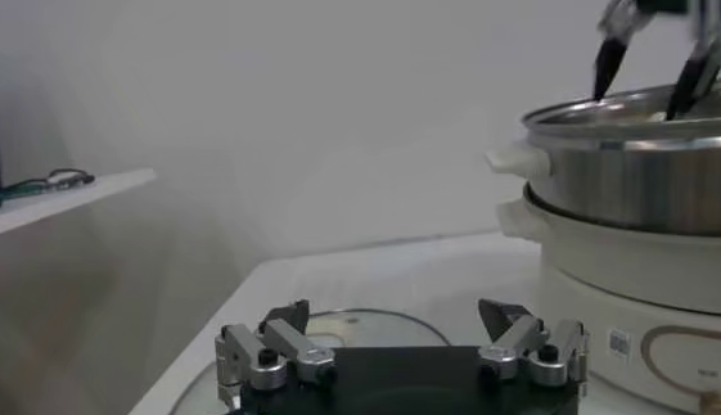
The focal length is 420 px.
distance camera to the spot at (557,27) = 0.64 m
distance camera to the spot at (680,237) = 0.26 m
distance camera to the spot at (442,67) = 0.68 m
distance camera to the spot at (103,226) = 0.83 m
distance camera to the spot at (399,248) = 0.74 m
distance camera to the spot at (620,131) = 0.27 m
